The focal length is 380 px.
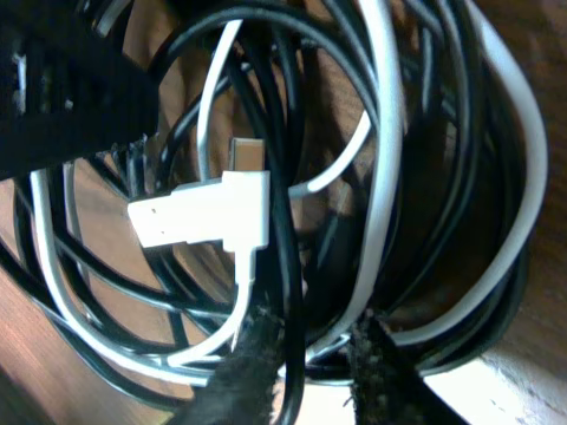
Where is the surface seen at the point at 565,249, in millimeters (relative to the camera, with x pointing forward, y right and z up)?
(74, 57, -8)

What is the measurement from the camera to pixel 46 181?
0.376ft

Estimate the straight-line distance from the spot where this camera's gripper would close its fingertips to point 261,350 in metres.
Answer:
0.022

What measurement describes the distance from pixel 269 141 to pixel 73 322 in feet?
0.259

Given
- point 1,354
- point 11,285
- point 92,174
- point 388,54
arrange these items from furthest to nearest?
point 1,354, point 11,285, point 92,174, point 388,54

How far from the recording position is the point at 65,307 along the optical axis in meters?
0.112

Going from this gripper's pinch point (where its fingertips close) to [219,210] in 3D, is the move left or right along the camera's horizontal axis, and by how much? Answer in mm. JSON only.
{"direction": "left", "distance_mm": 21}

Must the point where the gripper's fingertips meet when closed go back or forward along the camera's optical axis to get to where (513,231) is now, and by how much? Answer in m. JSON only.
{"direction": "back", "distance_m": 0.022}

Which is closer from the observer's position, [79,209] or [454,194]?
[454,194]

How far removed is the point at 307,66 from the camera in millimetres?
96

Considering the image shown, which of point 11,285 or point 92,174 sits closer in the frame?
point 92,174

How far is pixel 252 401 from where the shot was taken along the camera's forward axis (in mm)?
60

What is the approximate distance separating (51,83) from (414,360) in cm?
10.2

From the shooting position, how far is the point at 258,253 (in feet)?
0.318

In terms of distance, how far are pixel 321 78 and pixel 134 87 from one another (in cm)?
4.6

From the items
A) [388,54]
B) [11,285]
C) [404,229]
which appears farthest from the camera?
[11,285]

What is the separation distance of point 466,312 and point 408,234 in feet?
0.070

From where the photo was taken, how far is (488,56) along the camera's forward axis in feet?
0.220

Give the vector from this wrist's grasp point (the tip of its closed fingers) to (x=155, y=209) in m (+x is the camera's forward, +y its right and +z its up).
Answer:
(0.004, -0.038, 0.035)

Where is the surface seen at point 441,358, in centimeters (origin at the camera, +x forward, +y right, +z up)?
(8.8, 3.7, -3.4)

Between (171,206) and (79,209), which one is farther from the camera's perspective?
(79,209)

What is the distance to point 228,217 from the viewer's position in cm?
9.1

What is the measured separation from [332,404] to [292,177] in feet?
0.239

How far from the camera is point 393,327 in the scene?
0.324 feet

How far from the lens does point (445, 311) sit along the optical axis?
91 millimetres

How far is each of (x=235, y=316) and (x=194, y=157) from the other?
56 mm

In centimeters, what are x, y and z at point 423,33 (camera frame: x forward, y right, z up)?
(7.3, 2.7, 3.5)
